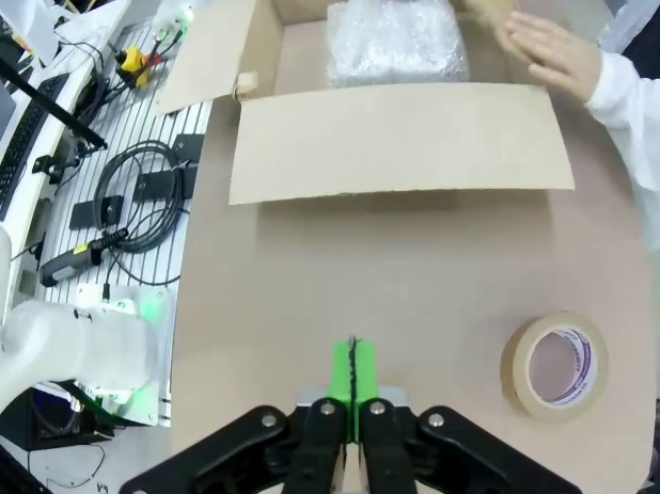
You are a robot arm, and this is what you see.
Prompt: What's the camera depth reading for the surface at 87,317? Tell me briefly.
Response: Estimated at 46 cm.

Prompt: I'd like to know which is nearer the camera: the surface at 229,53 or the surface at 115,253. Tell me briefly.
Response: The surface at 229,53 is closer.

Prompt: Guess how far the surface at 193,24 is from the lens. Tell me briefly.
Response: Close to 49 cm.

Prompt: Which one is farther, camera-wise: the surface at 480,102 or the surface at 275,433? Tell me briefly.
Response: The surface at 480,102 is deeper.

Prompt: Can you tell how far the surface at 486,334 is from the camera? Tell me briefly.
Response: It's about 38 cm away.

